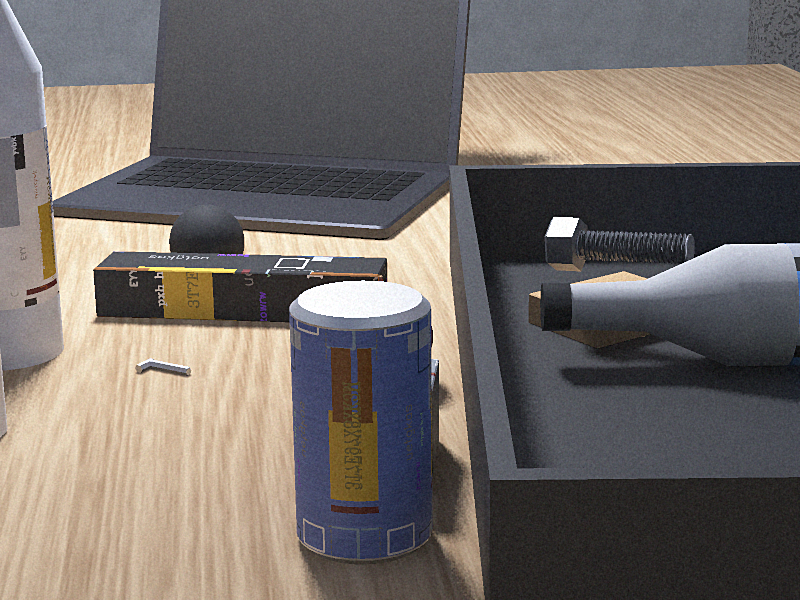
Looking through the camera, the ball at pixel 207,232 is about 116.7 cm away.
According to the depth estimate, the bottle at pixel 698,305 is 96.0 cm from the camera.
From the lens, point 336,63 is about 152.1 cm away.
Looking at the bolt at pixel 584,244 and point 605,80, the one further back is point 605,80.
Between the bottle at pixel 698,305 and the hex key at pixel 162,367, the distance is 33.6 cm.
